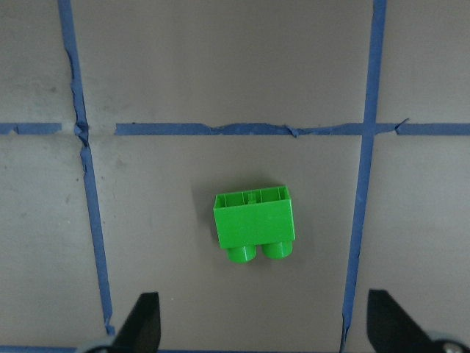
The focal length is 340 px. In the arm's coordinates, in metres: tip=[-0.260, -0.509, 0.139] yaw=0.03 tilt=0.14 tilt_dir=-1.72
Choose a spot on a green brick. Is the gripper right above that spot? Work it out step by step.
Green brick: at (253, 227)
Where the gripper would land: (255, 213)
Offset right in the picture ≈ -0.001 m
Offset up in the picture ≈ -0.012 m
Picture right, in the arm's axes = (cos(yaw), sin(yaw)) = (cos(0.03), sin(0.03)) = (1.000, 0.030)
Picture up, in the arm's axes = (-sin(yaw), cos(yaw)) = (-0.030, 1.000)
Move = offset right × picture right + offset up × picture up = -0.001 × (1.000, 0.030) + (-0.012) × (-0.030, 1.000) = (-0.001, -0.012) m
Goal = tip + move = (-0.260, -0.509) + (-0.001, -0.012) = (-0.261, -0.521) m
Length of the move = √((-0.001)² + (-0.012)²) = 0.012 m
Lined up (within 0.02 m)? 0.012 < 0.02, so yes
